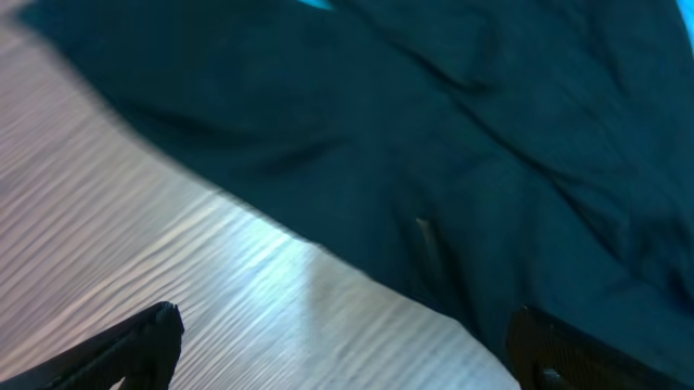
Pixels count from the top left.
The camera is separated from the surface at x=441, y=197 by 0.297 meters.
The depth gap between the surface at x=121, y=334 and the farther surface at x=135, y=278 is 0.207 meters.
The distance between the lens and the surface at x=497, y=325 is 0.279 meters.
